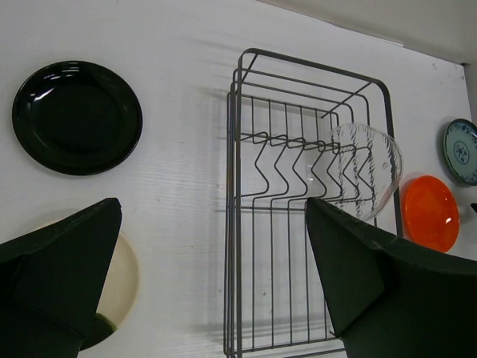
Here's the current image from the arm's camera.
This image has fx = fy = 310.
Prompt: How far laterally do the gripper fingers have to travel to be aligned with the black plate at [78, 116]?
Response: Left 0.180 metres

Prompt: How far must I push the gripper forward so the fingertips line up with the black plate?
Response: 0.225 metres

